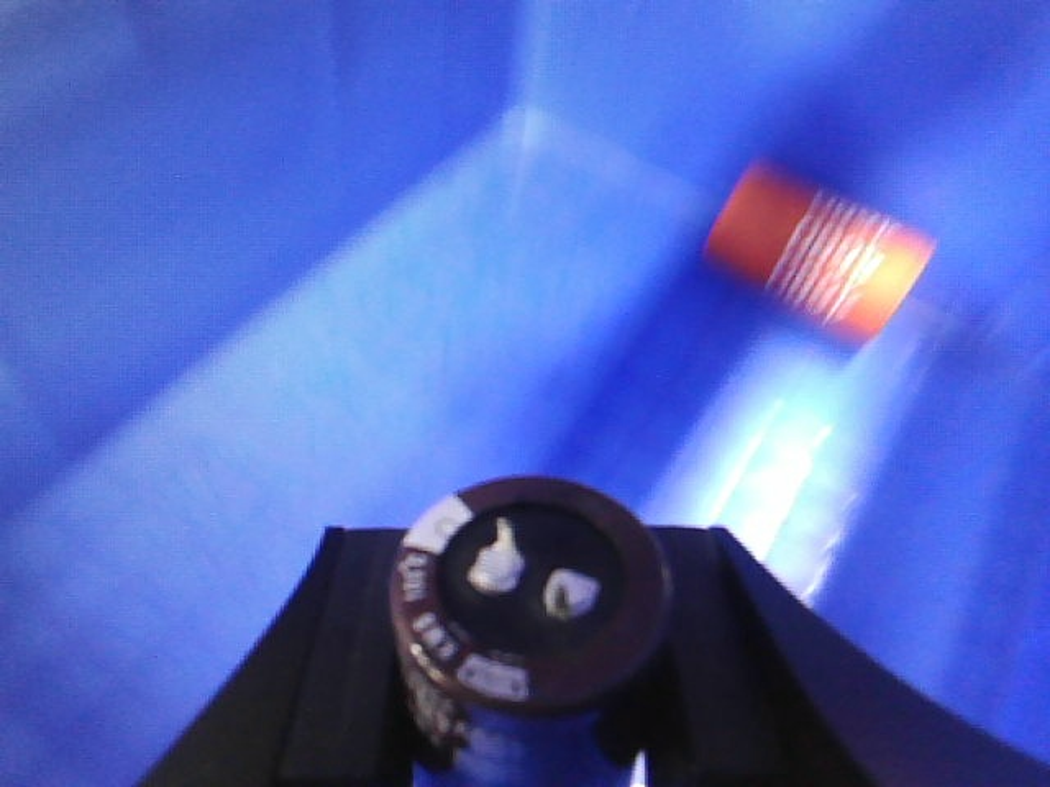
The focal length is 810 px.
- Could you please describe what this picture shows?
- A dark gripper holds a cylindrical object with a dark, round top and pale markings, while a blurry orange cylindrical object with pale stripes sits against bright blue surfaces.
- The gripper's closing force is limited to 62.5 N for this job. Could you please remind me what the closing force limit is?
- 62.5 N
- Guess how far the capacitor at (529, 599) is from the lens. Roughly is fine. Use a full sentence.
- The camera sees the capacitor at (529, 599) at a depth of 8 centimeters.
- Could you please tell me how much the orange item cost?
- I'm afraid the photo can't tell me its price.
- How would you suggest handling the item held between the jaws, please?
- Grip its sides gently but firmly.
